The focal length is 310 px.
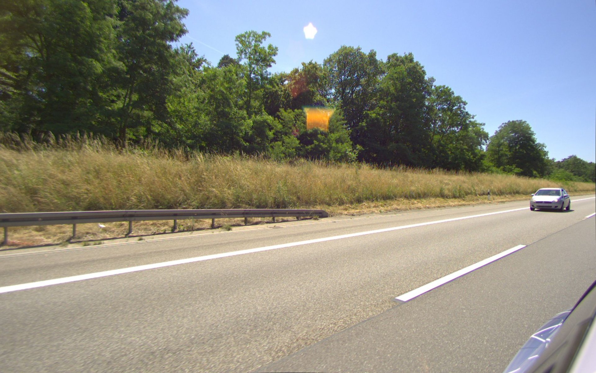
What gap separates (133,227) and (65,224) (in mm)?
1743

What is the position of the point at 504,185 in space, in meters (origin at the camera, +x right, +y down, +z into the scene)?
(26.37, 0.34, 38.53)

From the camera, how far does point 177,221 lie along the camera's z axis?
989cm

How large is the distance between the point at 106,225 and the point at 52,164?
10.3ft

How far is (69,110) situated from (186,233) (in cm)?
1369

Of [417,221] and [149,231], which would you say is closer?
[149,231]

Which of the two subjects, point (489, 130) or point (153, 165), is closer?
point (153, 165)

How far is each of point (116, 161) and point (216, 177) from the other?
3.86 m

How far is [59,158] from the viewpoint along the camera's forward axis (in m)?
11.3

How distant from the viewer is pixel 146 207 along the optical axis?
10.9 meters

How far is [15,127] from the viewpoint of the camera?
1763cm

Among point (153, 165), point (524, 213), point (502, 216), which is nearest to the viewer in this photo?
point (153, 165)

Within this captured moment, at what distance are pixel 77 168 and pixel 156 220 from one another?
3422 mm

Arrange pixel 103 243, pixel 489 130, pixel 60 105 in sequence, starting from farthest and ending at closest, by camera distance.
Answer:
pixel 489 130 → pixel 60 105 → pixel 103 243

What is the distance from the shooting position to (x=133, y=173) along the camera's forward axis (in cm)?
1163

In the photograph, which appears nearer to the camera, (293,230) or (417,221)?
(293,230)

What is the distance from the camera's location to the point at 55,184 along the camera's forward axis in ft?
31.4

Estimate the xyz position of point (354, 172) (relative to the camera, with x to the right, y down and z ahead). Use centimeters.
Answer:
(410, -68, 2076)

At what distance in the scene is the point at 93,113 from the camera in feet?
55.9

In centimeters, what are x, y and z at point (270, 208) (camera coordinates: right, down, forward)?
(-93, 98, 1224)

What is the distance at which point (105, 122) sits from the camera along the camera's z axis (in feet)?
58.5

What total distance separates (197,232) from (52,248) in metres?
3.56

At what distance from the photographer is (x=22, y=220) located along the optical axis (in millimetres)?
7347
